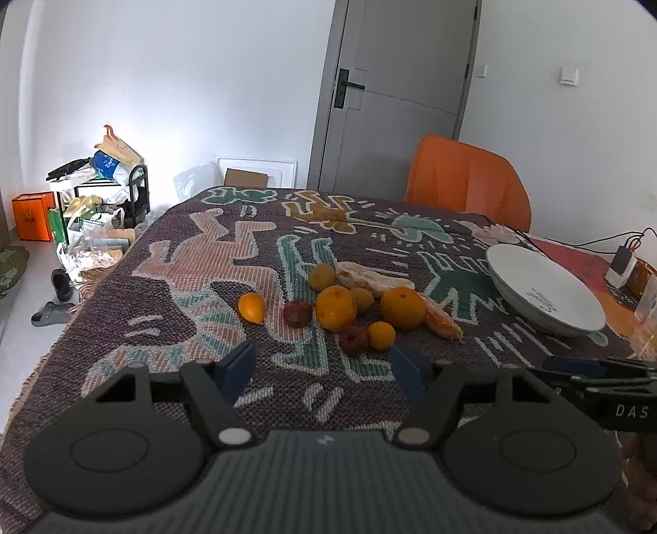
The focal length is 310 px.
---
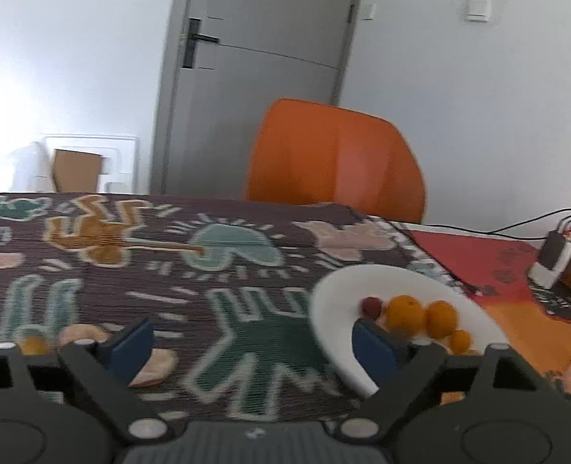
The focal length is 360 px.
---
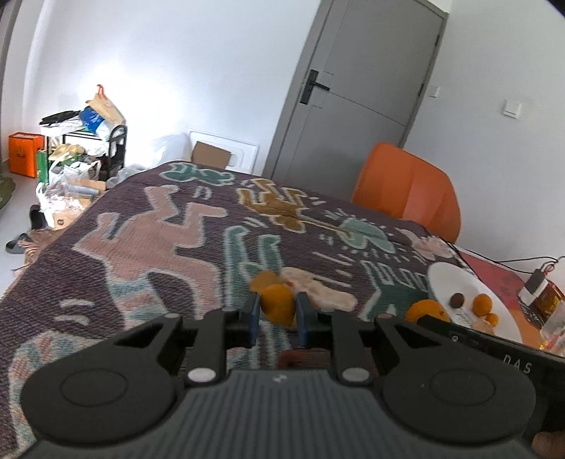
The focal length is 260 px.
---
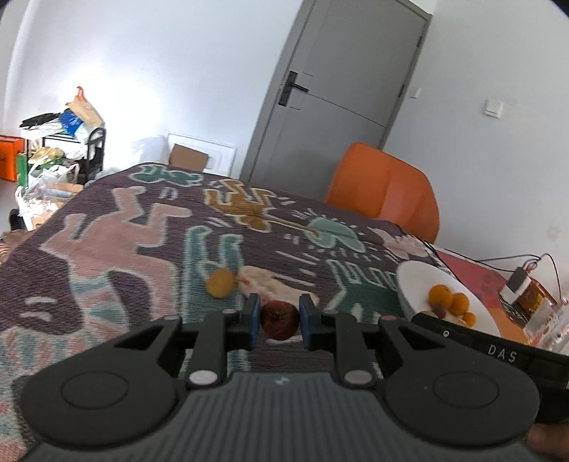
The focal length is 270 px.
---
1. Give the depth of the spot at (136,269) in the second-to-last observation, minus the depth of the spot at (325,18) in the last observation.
-39.7 inches
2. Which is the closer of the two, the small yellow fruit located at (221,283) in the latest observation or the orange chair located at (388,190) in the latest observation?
the small yellow fruit
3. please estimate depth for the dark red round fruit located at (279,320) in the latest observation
4.9 inches
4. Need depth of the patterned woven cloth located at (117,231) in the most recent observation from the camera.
10.5 inches
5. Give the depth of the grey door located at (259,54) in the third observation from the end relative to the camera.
61.3 inches
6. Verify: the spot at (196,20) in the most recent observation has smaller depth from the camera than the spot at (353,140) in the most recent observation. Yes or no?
yes
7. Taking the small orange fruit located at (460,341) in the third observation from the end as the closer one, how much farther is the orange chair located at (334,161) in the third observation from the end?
22.1 inches
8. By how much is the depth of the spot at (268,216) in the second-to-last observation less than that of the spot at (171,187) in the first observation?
50.0 inches
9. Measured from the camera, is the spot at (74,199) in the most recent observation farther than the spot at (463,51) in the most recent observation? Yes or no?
no
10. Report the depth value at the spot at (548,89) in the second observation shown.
28.7 inches
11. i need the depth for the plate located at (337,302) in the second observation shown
12.7 inches
